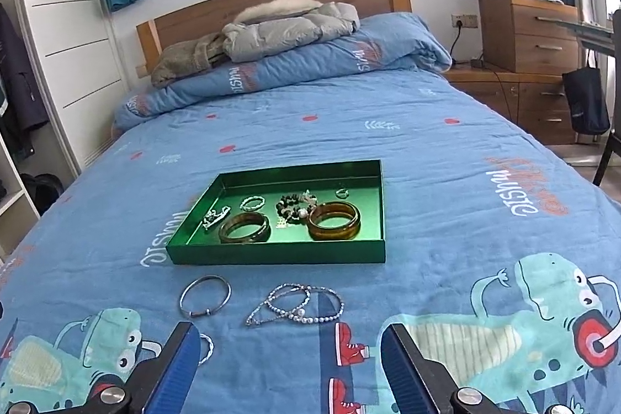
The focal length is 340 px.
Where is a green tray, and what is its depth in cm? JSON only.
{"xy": [192, 246], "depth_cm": 45.4}
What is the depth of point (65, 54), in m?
1.304
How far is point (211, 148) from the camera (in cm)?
86.9
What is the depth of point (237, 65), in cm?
135.2
